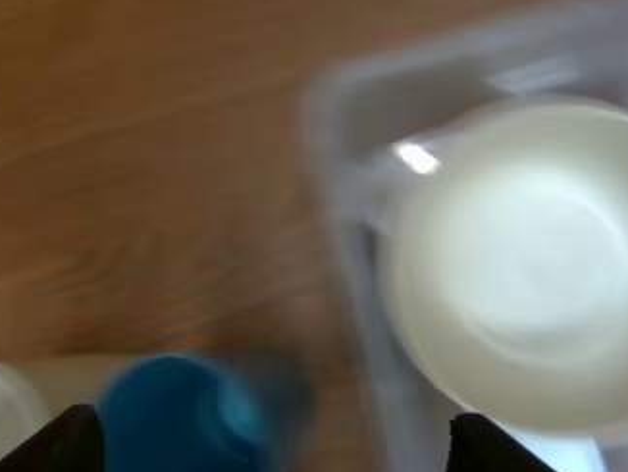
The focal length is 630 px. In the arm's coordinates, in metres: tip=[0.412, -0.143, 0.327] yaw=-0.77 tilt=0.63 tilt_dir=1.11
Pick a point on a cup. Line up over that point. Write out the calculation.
Cup: at (205, 417)
Where the gripper would land: (386, 332)
Gap right in the image ≈ -0.117 m
Gap up in the image ≈ -0.056 m
Image right, in the arm's axes = (cos(yaw), sin(yaw)) = (cos(-0.77), sin(-0.77)) = (0.718, -0.696)
Image up, in the arm's axes = (-sin(yaw), cos(yaw)) = (0.696, 0.718)
Move = gap right × image right + gap up × image up = -0.117 × (0.718, -0.696) + (-0.056) × (0.696, 0.718) = (-0.123, 0.041) m
Target = tip + move = (0.412, -0.143) + (-0.123, 0.041) = (0.289, -0.102) m
Length of the move = √((-0.123)² + 0.041²) = 0.130 m
Lined up before moving (within 0.02 m)? 0.130 ≥ 0.02, so no
